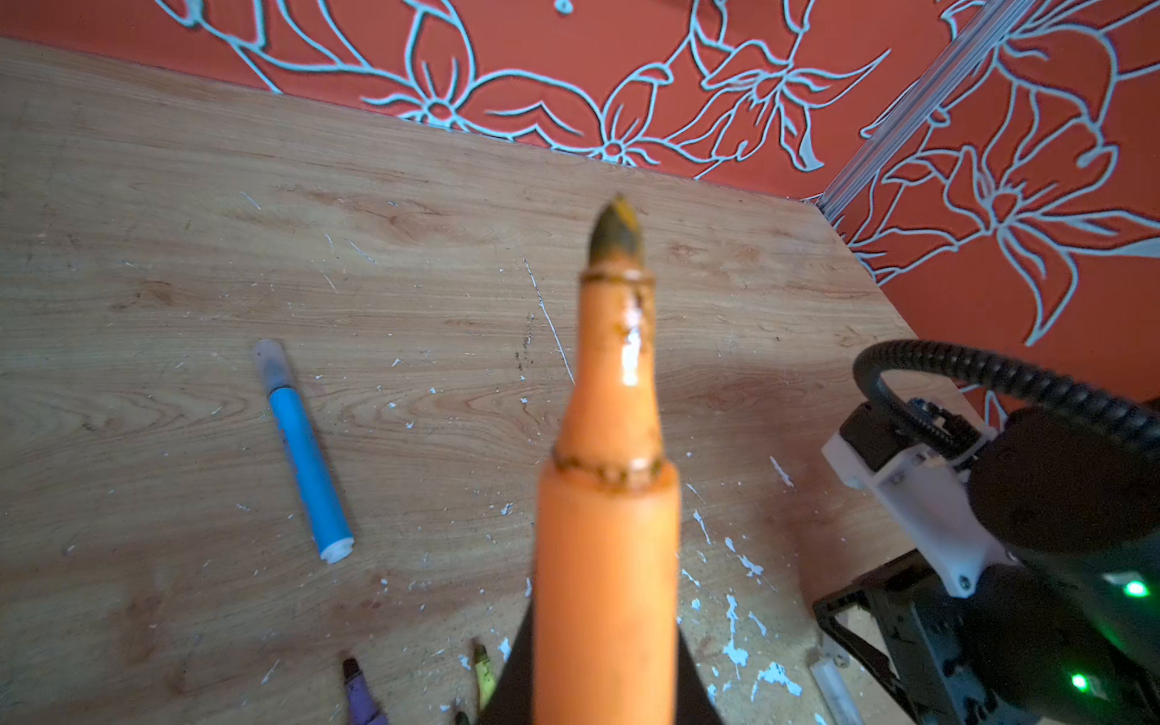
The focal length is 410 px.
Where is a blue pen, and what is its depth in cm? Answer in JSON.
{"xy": [316, 487], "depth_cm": 21.8}
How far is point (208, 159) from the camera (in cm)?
32.8
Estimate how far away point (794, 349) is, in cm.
46.2
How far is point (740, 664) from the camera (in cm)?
25.5
